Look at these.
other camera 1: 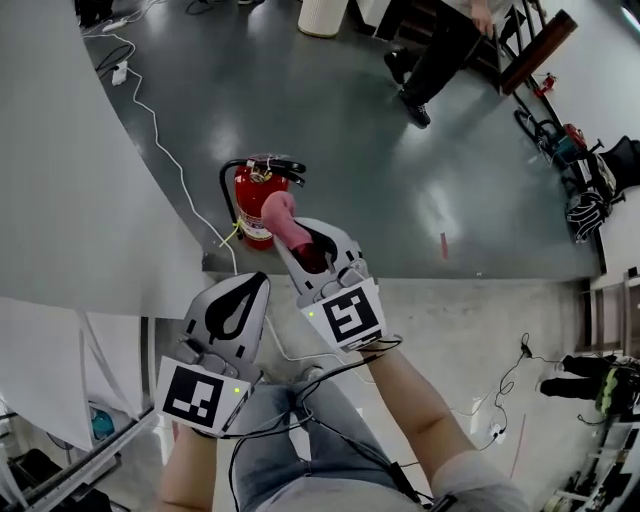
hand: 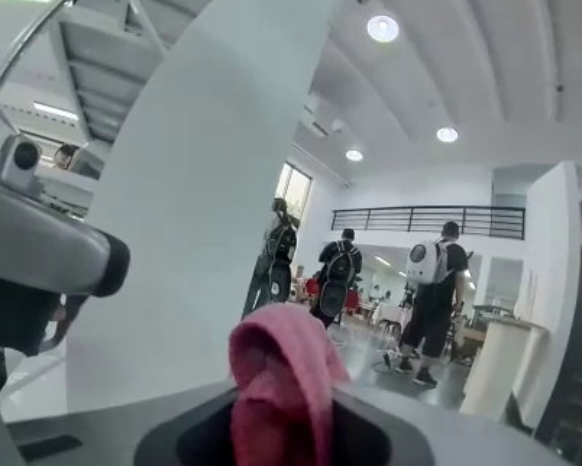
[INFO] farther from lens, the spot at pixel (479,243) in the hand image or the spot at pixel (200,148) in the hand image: the spot at pixel (479,243) in the hand image
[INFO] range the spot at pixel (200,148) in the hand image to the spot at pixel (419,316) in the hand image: 8 feet
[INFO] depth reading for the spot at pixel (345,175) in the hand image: 27 feet
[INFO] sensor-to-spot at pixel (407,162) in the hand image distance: 22 feet
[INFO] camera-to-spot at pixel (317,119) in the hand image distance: 21 feet
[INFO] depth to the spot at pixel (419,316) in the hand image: 6 feet
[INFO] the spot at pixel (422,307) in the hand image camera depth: 6 feet
